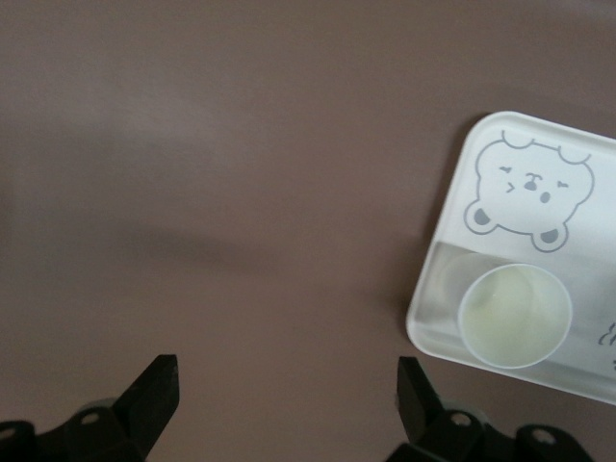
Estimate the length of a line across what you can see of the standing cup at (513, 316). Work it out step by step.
Actual size ≈ 7.6 cm
Edges: (467, 347), (562, 286)
Apparent size = √((562 - 467)² + (347 - 286)²) = 113 px
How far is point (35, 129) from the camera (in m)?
0.334
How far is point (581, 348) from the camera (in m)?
0.343
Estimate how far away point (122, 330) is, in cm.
36.3
